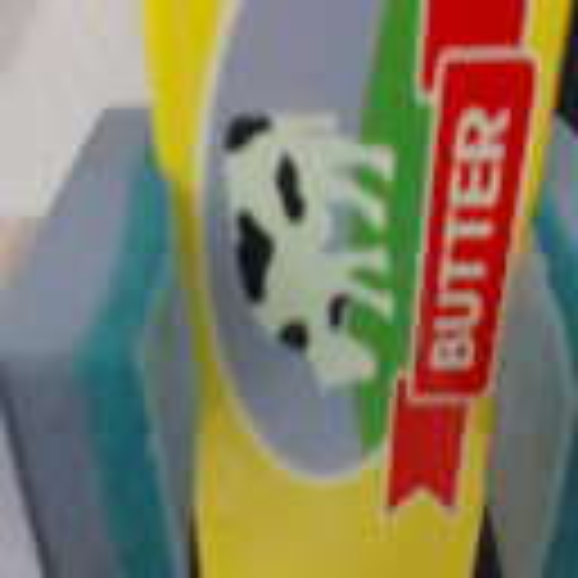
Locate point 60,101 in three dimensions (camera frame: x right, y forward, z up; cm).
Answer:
(-7.3, 17.9, 4.7)

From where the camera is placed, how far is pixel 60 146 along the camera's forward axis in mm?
182

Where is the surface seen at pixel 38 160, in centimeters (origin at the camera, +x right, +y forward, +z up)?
(-8.3, 18.4, 3.3)

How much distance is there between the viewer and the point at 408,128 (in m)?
0.069

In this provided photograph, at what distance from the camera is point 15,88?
7.05 inches

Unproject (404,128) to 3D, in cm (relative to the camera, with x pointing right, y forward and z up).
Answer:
(1.5, 6.9, 1.6)

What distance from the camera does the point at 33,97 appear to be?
179 millimetres

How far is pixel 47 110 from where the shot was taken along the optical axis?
0.591 ft

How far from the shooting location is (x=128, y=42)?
17.1 centimetres

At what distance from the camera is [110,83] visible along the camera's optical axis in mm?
175

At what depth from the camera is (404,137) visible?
0.070 m

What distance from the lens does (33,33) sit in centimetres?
17.4
